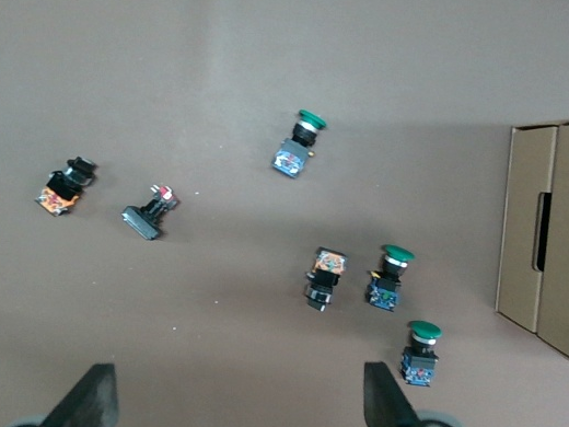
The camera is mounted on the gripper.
depth at the surface at (430, 197): 0.553 m.
distance from camera to the surface at (274, 230): 0.549 m.
the surface at (473, 346) depth: 0.578 m.
